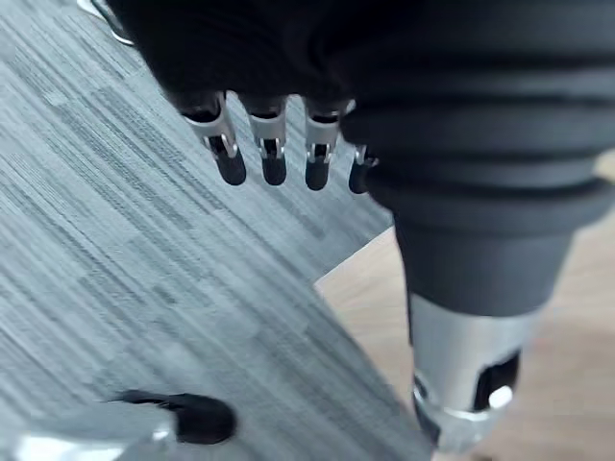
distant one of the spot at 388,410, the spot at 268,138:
the spot at 388,410
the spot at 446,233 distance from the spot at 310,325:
58.4 cm
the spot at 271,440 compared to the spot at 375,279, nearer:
the spot at 375,279
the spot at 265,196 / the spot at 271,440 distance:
49.5 cm
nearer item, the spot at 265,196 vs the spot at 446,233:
the spot at 446,233
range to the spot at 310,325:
60.6 cm
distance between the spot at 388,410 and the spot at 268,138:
61.1 cm
